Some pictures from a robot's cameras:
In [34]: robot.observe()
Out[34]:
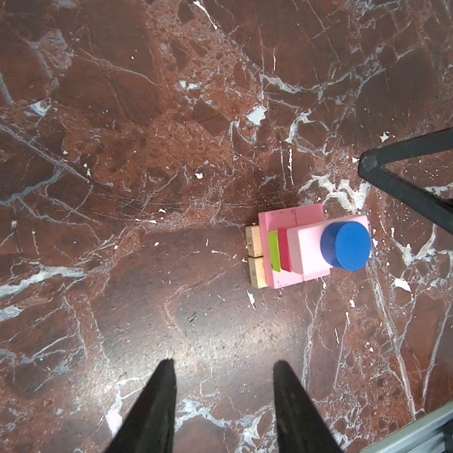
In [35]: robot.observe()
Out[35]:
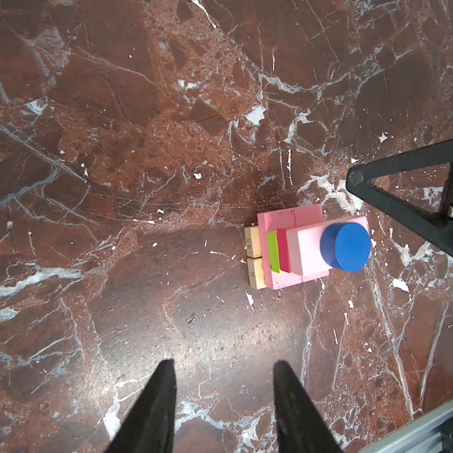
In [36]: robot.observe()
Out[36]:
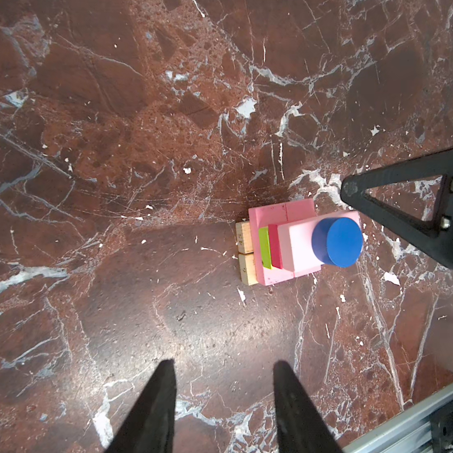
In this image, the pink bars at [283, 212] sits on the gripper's right.
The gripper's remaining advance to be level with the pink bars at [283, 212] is 15 cm.
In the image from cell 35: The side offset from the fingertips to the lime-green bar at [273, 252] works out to 4 cm to the right.
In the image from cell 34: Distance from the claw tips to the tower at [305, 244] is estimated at 11 cm.
